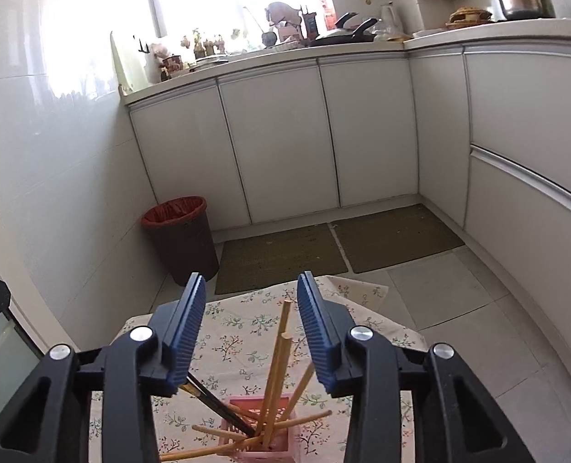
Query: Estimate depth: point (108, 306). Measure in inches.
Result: Depth: 28.1 in.
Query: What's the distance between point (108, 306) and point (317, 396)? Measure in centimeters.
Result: Roughly 68.0 cm.
